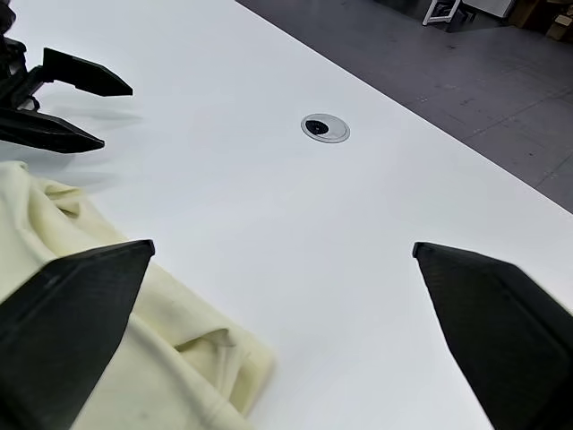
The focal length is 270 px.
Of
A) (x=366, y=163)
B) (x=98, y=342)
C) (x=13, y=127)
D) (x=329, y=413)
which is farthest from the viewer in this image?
(x=366, y=163)

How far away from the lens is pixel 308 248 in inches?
9.02

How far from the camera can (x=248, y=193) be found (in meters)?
0.262

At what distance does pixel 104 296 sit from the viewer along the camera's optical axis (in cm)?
7.3

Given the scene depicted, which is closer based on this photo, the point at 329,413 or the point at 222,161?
the point at 329,413

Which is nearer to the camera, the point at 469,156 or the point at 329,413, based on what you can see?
the point at 329,413

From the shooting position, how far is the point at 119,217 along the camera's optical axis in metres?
0.222

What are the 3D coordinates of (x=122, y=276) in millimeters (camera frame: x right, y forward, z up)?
(-49, 82, -14)

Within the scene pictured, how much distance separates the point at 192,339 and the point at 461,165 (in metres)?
0.336

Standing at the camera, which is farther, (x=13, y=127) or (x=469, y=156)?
(x=469, y=156)

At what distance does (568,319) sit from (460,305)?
2.5 centimetres

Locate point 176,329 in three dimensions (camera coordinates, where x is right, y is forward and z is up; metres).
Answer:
(-0.068, 0.171, -0.062)

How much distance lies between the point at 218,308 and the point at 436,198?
0.241 m

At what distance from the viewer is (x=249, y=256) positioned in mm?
218

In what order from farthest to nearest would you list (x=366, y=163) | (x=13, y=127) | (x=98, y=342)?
(x=366, y=163) > (x=13, y=127) > (x=98, y=342)

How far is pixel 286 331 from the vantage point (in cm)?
18.3

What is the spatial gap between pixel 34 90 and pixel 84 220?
14.5cm

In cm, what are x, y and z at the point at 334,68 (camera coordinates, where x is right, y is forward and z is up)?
(8.1, 45.3, 26.9)

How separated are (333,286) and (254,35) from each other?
0.510m

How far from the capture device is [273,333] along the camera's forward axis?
180mm

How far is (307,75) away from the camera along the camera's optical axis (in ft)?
1.408

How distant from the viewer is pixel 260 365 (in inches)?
6.51

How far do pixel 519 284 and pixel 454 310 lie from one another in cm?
2.2
